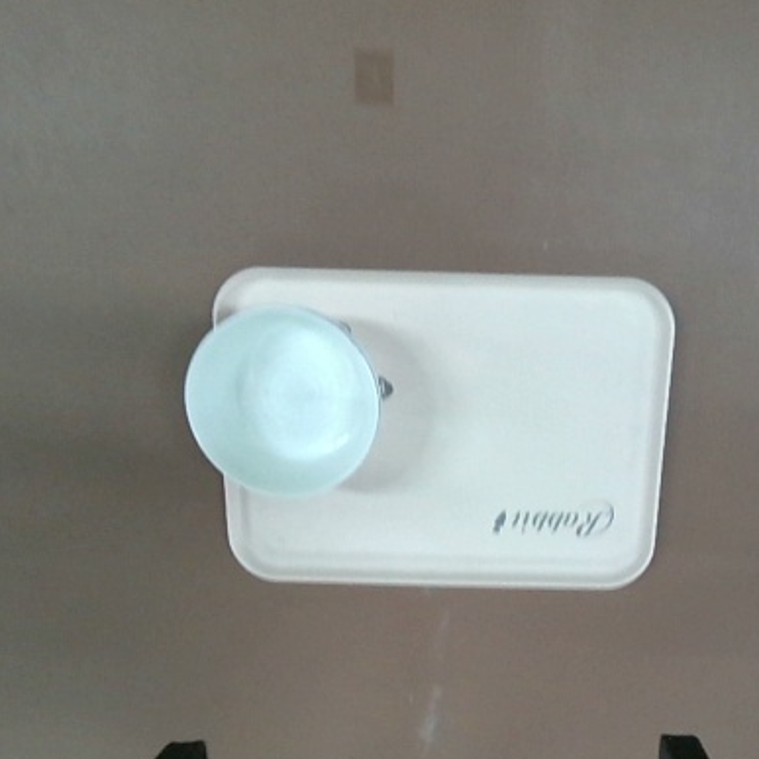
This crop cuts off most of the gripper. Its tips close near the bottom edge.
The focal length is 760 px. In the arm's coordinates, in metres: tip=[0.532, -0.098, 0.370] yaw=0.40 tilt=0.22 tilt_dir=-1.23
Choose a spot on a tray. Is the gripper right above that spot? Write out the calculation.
Tray: at (520, 438)
Spot straight below the gripper: (476, 388)
Gap right in the picture ≈ 0.029 m
Gap up in the picture ≈ -0.036 m
Picture right, in the arm's axes = (cos(yaw), sin(yaw)) = (cos(0.40), sin(0.40)) = (0.921, 0.389)
Picture up, in the arm's axes = (-sin(yaw), cos(yaw)) = (-0.389, 0.921)
Move = gap right × picture right + gap up × picture up = 0.029 × (0.921, 0.389) + (-0.036) × (-0.389, 0.921) = (0.041, -0.022) m
New position = tip + move = (0.532, -0.098) + (0.041, -0.022) = (0.573, -0.120) m
Length of the move = √(0.041² + (-0.022)²) = 0.047 m
Lined up (within 0.02 m)? 0.047 ≥ 0.02, so no
